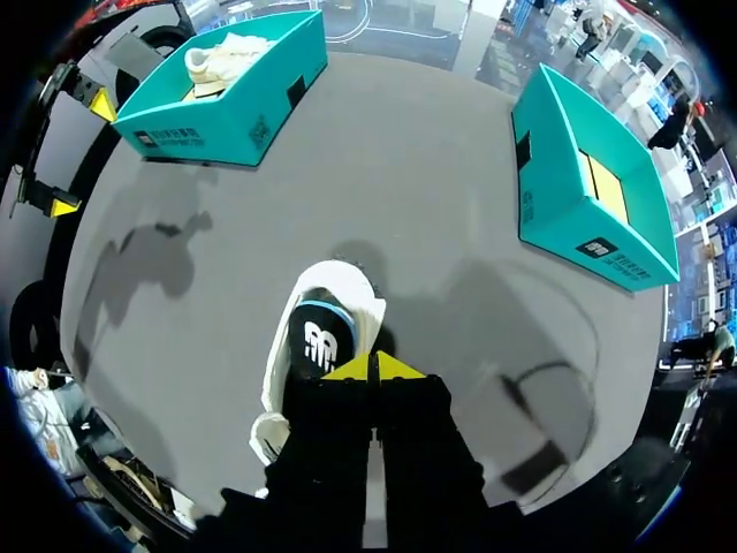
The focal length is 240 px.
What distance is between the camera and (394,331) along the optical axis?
272 mm

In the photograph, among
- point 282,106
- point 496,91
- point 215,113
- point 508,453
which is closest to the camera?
point 215,113

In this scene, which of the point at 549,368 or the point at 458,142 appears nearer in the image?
the point at 549,368

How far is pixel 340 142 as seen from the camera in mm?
328

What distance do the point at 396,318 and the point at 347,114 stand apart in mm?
321

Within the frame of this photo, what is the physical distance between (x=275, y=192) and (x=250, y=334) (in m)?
0.19

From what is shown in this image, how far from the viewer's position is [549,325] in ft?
0.91

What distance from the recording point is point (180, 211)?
0.972 feet

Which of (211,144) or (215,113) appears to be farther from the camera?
(211,144)

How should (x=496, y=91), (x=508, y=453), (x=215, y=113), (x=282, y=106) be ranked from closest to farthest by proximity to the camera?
(x=215, y=113)
(x=508, y=453)
(x=282, y=106)
(x=496, y=91)

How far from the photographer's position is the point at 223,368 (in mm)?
250

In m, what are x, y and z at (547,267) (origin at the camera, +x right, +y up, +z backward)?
(0.258, -0.004, -0.297)

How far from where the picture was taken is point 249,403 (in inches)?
9.53

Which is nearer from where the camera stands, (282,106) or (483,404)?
(483,404)

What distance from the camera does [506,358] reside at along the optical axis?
267 mm

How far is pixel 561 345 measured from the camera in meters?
0.27

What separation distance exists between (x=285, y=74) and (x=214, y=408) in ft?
1.61

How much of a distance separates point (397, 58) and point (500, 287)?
19.90 inches

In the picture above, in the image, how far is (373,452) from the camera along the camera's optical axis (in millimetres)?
236

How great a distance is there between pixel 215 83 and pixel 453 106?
48.7 cm

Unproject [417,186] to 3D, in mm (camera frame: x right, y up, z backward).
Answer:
(59, 107, -315)

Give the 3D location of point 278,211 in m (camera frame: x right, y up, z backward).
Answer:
(-0.126, 0.071, -0.300)

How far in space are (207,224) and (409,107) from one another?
0.37 meters
